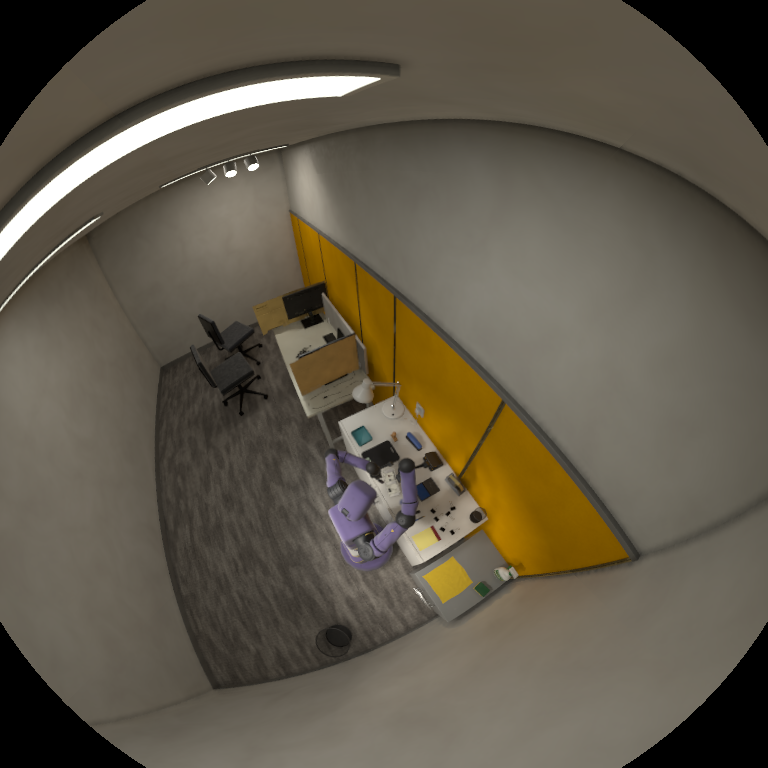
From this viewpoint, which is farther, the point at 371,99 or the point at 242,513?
the point at 242,513

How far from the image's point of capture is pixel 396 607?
67.19 inches

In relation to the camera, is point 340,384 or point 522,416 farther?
point 340,384

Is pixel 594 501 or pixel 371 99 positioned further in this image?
pixel 594 501

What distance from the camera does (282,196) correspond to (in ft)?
9.369

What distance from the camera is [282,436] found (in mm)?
2783

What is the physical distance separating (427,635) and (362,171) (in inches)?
114.61

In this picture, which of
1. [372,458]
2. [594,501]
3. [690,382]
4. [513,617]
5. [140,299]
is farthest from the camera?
[140,299]

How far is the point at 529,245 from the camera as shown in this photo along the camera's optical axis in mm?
637

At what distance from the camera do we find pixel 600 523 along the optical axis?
673 mm

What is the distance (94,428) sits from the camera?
4.899 ft

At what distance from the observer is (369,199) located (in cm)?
128.3

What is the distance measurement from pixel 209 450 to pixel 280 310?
1.804 metres

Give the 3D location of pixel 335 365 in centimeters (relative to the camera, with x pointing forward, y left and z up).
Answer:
(218.7, 39.5, 15.0)

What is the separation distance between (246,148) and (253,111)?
1.364 meters

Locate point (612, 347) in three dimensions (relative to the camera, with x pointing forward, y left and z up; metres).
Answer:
(0.526, -0.592, 0.095)

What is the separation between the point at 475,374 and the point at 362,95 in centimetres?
105.1

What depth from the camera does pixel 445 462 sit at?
5.718 feet

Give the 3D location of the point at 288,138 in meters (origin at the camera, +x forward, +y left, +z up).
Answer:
(1.104, 0.582, 1.495)

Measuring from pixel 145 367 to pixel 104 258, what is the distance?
173.1cm

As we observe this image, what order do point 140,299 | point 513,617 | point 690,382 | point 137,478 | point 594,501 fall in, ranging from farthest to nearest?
point 140,299 → point 137,478 → point 513,617 → point 594,501 → point 690,382

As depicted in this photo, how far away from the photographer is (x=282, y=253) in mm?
3462

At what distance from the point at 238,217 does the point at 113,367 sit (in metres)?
2.469
